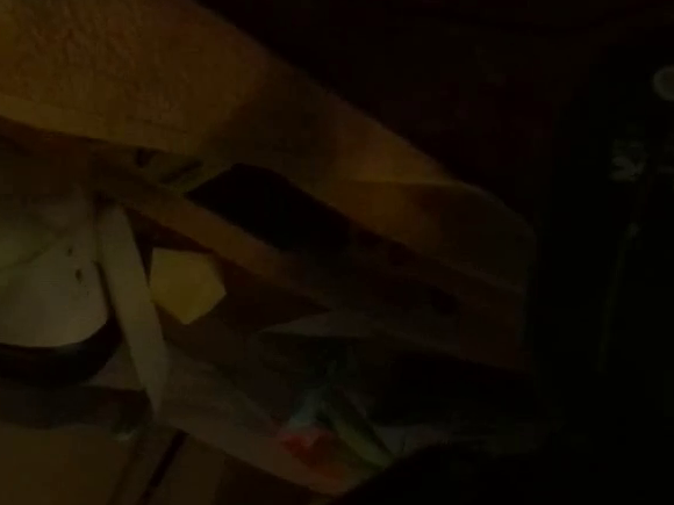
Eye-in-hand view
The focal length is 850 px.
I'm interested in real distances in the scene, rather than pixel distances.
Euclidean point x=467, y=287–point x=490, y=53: 13.9 centimeters.
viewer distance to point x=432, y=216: 35.0 centimeters.
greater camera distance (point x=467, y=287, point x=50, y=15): Point x=467, y=287.
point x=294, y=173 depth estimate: 31.6 centimeters.
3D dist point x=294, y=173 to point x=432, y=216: 6.6 centimeters.
